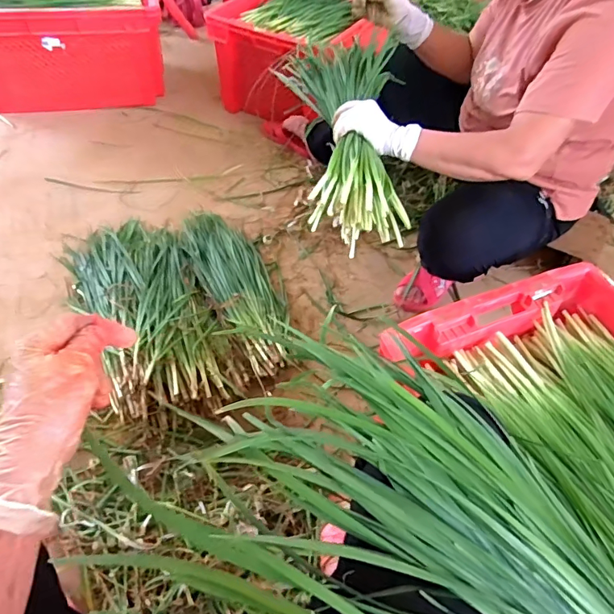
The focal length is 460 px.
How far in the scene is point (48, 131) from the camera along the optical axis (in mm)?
1528

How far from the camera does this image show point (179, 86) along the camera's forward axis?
5.841ft

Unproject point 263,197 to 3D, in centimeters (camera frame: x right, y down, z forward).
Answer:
(-13.1, -32.8, 138.5)

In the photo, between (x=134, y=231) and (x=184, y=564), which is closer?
(x=184, y=564)

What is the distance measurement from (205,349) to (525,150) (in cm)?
68.0

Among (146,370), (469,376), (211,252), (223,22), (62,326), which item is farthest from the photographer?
(223,22)

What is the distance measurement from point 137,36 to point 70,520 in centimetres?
144.7

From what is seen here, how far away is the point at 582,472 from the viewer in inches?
21.75

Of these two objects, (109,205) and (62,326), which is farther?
(109,205)

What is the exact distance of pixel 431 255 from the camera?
0.874m

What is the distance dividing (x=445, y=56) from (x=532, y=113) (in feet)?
1.412

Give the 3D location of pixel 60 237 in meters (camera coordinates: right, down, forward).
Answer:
(-0.645, -0.182, 1.214)

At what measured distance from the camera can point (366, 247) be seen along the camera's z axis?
127.3 cm

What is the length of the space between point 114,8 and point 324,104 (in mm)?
995

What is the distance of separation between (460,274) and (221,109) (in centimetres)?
123.0

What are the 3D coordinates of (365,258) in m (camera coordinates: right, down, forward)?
(0.157, -0.131, 1.247)

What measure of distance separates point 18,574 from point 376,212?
2.141ft

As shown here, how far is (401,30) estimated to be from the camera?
1.005 meters

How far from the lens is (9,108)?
153.9 centimetres

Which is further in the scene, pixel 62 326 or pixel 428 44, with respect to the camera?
pixel 428 44

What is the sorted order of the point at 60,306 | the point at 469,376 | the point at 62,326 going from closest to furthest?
the point at 62,326, the point at 469,376, the point at 60,306

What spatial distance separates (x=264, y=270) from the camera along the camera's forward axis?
1.172 m

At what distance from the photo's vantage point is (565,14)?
2.427ft
